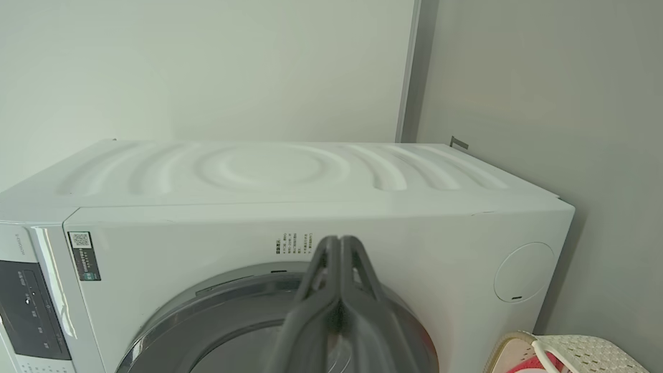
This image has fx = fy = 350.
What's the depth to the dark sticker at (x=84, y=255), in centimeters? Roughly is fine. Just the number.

37

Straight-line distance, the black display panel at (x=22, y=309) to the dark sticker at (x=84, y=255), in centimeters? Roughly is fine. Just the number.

12

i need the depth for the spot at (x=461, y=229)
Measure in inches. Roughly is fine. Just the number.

17

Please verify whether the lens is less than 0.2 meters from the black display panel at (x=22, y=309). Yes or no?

No.

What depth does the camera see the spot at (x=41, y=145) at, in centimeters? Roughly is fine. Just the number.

85

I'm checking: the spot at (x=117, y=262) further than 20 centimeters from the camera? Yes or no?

Yes.

